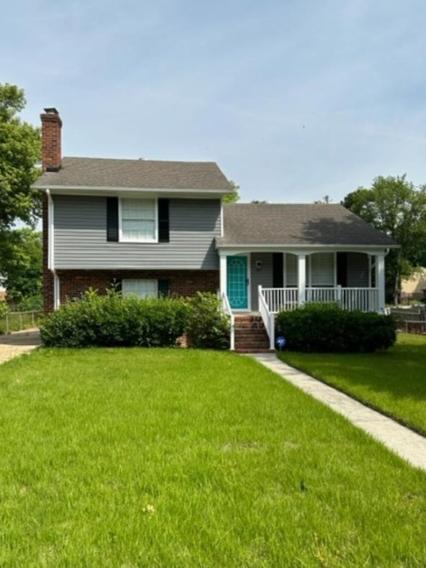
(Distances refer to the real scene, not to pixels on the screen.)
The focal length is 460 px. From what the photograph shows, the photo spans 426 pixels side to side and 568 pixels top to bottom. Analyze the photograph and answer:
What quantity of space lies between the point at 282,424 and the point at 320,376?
377 centimetres

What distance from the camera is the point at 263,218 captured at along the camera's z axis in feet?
60.0

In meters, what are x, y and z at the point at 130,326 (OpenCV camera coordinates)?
(-2.42, 1.23, 13.45)

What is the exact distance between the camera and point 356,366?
1020 centimetres

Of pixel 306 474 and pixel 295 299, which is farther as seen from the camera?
pixel 295 299

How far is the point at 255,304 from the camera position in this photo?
16.9 meters

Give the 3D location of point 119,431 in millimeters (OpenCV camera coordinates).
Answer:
(-1026, 1609, 5008)

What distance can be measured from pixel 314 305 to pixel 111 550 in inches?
458

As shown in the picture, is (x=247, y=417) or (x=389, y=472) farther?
(x=247, y=417)

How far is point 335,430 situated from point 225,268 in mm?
10626

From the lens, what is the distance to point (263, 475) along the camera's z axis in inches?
151

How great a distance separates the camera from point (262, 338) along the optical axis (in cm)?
1414

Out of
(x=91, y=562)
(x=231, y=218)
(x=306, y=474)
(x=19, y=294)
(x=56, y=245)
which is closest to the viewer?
(x=91, y=562)

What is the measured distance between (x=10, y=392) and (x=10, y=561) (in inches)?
196

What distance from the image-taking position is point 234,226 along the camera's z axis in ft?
56.8

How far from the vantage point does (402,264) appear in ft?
168

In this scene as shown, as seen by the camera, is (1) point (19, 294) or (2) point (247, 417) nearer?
(2) point (247, 417)

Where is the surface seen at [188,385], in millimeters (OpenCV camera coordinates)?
(-412, 1685, 7664)

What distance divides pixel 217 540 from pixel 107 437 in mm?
2308

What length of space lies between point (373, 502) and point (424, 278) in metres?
75.8

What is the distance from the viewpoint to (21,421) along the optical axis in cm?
542

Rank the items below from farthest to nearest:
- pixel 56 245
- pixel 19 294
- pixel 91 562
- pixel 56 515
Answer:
1. pixel 19 294
2. pixel 56 245
3. pixel 56 515
4. pixel 91 562

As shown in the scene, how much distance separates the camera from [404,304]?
192ft
